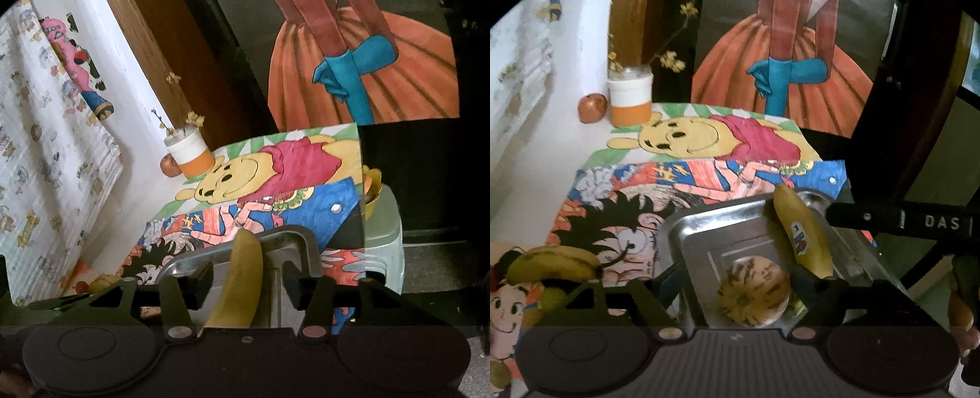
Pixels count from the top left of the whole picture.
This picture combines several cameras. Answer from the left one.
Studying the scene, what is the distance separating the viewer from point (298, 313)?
17.3cm

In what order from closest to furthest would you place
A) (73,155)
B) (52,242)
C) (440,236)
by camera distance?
(52,242)
(73,155)
(440,236)

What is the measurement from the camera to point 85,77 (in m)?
0.375

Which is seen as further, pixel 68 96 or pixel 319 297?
pixel 68 96

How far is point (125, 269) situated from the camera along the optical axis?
0.341m

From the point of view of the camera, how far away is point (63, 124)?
335 millimetres

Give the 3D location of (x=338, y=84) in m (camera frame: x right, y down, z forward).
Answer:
(0.250, -0.346, 0.527)

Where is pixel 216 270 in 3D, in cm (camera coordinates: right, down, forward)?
(-3.7, 6.9, 25.7)

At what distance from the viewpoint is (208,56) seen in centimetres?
56.4

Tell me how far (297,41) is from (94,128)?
551mm

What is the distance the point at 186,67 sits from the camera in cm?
49.4

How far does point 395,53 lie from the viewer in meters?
0.390

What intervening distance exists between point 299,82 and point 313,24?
0.182 meters

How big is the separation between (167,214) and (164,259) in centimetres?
12.9

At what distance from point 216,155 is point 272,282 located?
40.9 cm

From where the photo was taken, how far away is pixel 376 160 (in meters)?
0.634

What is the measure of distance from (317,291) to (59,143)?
51.5 centimetres

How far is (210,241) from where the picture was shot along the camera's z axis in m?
0.304

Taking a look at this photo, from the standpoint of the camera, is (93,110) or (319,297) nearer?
(319,297)

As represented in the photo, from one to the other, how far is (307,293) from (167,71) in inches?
21.96

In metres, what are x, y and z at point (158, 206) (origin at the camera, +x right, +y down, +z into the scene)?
(-0.195, -0.008, 0.476)

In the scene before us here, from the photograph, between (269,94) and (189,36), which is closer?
(189,36)

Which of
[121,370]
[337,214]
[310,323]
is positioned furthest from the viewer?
[337,214]
